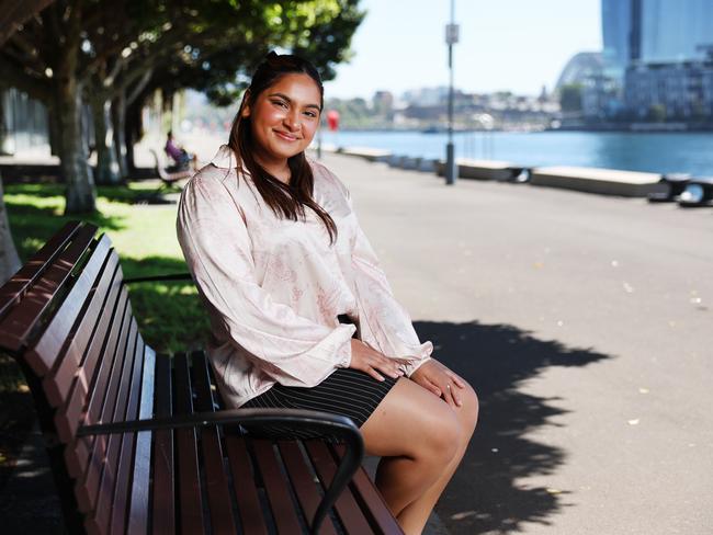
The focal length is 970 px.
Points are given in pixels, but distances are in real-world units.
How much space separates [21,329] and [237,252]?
37.4 inches

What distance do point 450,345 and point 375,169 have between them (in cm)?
2849

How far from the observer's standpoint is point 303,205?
3230 millimetres

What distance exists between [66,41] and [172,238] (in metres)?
5.07

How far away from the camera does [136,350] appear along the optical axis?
398 centimetres

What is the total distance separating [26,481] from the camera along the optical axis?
4.18 metres

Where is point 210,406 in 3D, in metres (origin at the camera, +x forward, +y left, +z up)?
(3.64, 0.55, -0.52)

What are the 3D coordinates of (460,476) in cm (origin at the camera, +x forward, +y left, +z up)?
(442, -47, -95)

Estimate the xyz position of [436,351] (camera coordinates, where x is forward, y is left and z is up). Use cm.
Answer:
(675, -55, -58)

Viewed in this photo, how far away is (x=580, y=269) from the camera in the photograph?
1038cm

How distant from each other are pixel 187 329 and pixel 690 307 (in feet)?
13.8

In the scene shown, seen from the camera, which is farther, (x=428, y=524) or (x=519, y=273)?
(x=519, y=273)

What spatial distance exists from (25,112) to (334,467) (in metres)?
50.4

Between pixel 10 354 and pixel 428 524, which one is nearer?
pixel 10 354

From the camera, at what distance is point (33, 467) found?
437 cm

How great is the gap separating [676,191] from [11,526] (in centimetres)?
1659

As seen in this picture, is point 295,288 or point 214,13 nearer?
point 295,288

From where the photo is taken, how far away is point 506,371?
20.5 ft

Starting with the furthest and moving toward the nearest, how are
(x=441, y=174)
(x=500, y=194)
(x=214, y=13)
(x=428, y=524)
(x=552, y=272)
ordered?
1. (x=441, y=174)
2. (x=500, y=194)
3. (x=214, y=13)
4. (x=552, y=272)
5. (x=428, y=524)

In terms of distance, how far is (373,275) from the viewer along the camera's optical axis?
11.4ft

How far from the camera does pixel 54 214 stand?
16.6 meters

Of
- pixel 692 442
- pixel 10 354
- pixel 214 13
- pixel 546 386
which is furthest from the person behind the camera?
pixel 214 13

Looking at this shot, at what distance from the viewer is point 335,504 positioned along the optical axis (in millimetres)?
2740
